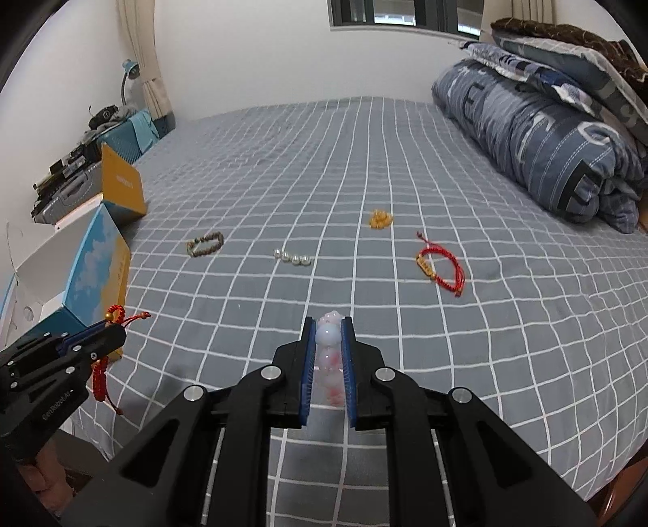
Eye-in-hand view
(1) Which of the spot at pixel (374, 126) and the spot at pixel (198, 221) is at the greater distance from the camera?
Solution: The spot at pixel (374, 126), by depth.
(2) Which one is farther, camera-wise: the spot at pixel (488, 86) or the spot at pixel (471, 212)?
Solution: The spot at pixel (488, 86) sits farther back.
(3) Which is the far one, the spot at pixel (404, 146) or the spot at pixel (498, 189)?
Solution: The spot at pixel (404, 146) is further.
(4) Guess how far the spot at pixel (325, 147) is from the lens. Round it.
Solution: The depth is 26 inches.
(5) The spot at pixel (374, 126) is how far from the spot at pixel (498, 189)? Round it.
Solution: Best guess: 20 inches.
